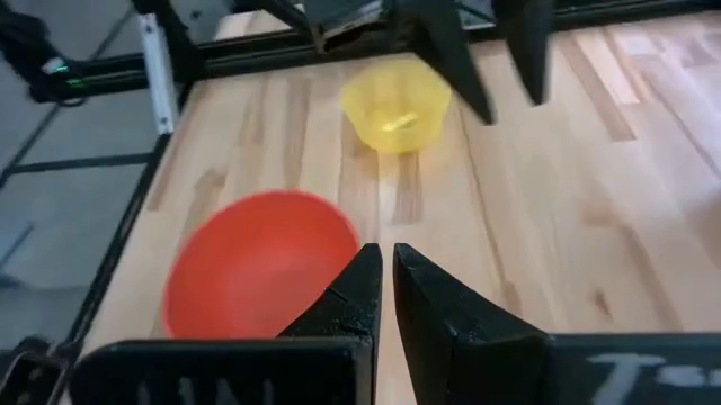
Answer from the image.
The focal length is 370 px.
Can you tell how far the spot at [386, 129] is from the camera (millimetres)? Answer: approximately 421 mm
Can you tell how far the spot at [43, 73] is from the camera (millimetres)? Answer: approximately 568 mm
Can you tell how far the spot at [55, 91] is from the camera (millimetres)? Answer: approximately 586 mm
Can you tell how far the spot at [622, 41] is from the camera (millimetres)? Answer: approximately 458 mm
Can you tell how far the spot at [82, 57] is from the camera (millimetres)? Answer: approximately 654 mm
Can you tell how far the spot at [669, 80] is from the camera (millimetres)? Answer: approximately 407 mm
